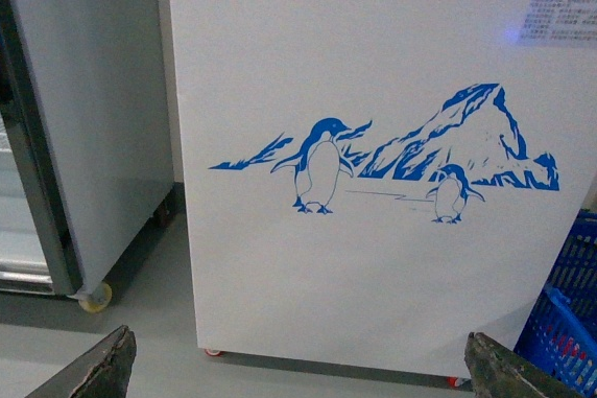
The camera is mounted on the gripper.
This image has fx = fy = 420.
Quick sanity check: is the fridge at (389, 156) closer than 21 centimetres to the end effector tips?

No.

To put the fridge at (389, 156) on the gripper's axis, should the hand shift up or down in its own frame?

Down.

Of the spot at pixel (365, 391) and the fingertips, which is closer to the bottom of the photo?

The spot at pixel (365, 391).

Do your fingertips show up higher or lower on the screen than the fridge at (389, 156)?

Lower.

